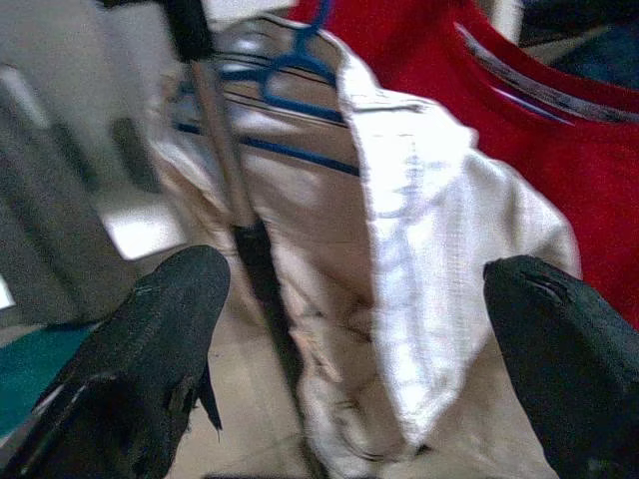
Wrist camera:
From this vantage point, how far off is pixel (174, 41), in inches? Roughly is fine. about 8 inches
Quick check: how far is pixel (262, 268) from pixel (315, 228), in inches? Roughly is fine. about 2 inches
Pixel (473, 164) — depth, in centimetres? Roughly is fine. about 21 centimetres
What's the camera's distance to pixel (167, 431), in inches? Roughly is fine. about 3 inches
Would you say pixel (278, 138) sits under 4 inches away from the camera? no
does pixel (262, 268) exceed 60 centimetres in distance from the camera no
